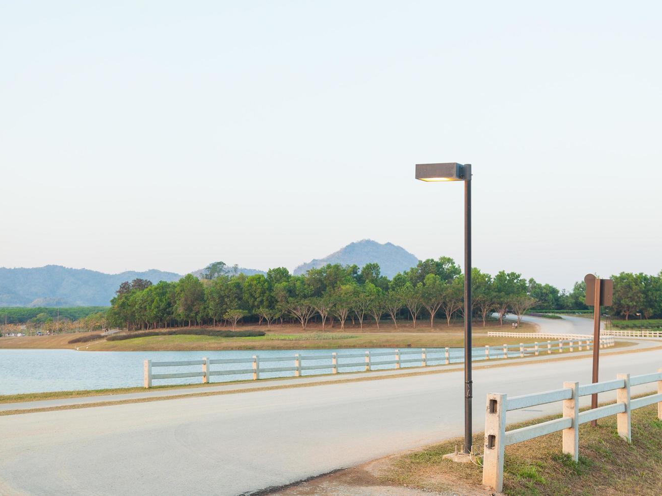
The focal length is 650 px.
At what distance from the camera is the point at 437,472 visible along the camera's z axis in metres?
8.76

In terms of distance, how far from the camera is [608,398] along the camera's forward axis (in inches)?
686

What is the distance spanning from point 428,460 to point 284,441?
111 inches

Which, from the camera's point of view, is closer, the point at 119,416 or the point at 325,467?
the point at 325,467

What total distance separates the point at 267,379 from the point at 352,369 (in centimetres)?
2503

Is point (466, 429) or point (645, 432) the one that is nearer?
point (466, 429)

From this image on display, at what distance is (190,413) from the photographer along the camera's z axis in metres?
14.6

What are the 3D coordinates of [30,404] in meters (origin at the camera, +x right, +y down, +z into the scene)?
(-8.12, 4.23, 17.76)

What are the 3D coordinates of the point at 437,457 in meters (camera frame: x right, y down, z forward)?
(1.59, 3.13, 9.64)

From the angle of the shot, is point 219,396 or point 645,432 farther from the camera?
point 219,396

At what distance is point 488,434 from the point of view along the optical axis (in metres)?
8.20

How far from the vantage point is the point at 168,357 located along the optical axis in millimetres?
77607

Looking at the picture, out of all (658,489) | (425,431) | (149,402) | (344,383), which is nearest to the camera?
(658,489)

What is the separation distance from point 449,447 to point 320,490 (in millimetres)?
3254

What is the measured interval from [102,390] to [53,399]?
2.40 m

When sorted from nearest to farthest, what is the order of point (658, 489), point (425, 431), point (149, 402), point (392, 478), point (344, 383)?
point (392, 478) → point (658, 489) → point (425, 431) → point (149, 402) → point (344, 383)

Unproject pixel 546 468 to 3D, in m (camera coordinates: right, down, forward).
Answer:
(3.13, 3.21, 9.37)

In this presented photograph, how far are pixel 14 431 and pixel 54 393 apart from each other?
28.7 ft

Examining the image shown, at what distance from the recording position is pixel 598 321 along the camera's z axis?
13247 mm

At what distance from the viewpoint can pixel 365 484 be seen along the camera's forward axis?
26.9 ft

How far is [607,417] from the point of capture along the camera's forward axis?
1433 cm

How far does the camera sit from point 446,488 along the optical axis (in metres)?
8.05

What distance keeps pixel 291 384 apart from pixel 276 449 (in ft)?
39.3
